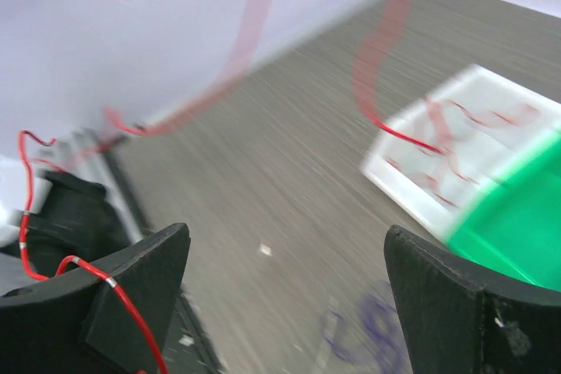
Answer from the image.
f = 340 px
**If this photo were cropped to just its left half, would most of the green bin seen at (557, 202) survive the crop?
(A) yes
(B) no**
B

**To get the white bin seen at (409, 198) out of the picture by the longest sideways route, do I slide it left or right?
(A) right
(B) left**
B

